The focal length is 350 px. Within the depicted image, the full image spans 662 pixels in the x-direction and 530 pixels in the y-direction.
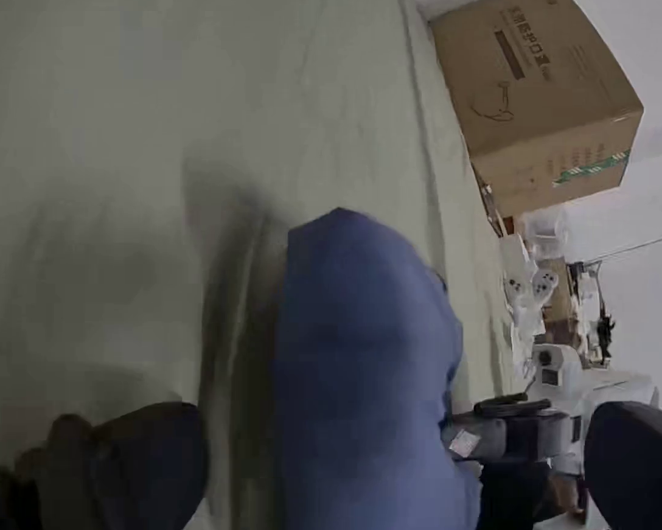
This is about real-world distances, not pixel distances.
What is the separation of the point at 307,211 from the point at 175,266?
0.284ft

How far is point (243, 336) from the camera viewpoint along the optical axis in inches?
5.13

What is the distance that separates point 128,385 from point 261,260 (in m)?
0.08

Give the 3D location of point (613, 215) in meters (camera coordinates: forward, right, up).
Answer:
(2.135, 2.258, 0.383)

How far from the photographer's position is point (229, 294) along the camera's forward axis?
5.11 inches

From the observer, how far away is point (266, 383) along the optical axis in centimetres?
13.4

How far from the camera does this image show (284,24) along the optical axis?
20.1 centimetres

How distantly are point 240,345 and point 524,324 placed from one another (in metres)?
0.87

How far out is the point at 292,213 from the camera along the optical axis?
0.565ft

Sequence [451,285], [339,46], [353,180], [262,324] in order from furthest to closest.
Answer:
1. [451,285]
2. [339,46]
3. [353,180]
4. [262,324]

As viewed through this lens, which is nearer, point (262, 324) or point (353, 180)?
point (262, 324)

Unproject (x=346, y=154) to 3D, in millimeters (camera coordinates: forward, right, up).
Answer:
(234, 9, 77)

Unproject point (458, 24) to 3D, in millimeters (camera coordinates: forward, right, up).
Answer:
(891, 383, 787)

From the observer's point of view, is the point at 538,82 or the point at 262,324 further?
the point at 538,82

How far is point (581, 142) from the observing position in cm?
70.1

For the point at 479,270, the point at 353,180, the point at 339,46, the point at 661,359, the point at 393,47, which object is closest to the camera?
the point at 353,180

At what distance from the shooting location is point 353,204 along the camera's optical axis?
22.6 centimetres

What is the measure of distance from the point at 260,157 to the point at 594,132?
0.89 metres

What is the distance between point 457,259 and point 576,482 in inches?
11.82

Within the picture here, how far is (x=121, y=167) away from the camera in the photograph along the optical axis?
0.10 meters

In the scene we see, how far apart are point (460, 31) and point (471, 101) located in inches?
11.88

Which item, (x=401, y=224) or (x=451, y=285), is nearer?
(x=401, y=224)

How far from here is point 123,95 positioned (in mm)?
104
